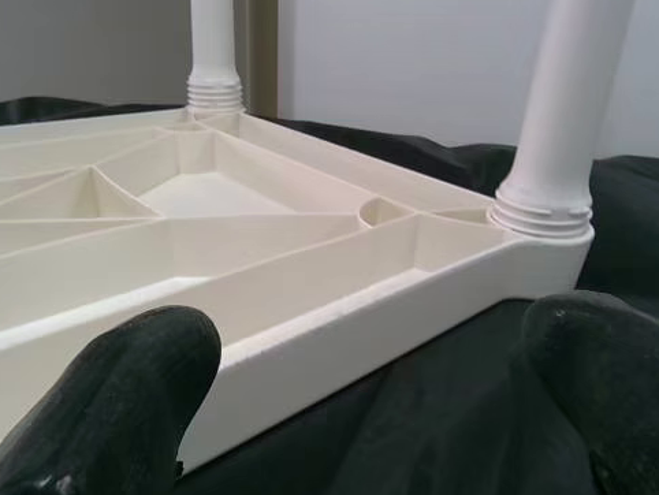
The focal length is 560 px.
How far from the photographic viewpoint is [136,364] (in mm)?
74

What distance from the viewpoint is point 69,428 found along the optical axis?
0.201ft

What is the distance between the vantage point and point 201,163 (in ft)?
1.463

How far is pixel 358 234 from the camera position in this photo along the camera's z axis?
0.250 meters

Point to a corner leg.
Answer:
[572, 82]

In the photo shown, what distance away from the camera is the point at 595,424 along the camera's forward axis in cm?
8.0

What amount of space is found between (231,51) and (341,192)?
27.7cm

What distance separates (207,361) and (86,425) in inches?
1.24

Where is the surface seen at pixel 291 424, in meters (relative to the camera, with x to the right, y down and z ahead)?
(-0.013, 0.061, 0.187)

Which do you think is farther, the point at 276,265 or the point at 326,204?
the point at 326,204

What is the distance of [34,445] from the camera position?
0.059 meters

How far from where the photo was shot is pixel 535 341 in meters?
0.095

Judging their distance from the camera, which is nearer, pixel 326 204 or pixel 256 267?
pixel 256 267

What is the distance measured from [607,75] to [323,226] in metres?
0.146

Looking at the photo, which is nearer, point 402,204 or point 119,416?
point 119,416

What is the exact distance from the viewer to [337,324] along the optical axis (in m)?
0.192

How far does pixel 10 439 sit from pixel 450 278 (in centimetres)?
18.7

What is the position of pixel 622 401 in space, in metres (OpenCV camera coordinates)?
(0.040, 0.021, 0.075)
